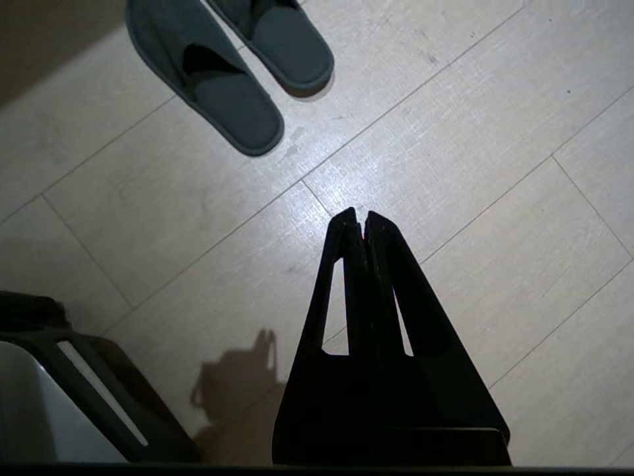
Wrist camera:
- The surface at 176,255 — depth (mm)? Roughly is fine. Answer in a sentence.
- From the lens, the surface at 176,255 is about 581 mm away.
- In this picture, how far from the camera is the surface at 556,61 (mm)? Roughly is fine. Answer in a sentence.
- From the viewpoint of this photo, the surface at 556,61 is 627 mm away.
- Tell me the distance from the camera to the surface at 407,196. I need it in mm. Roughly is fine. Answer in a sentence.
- The surface at 407,196 appears at a camera distance of 603 mm.
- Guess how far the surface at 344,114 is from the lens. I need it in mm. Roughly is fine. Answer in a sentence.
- The depth of the surface at 344,114 is 605 mm.
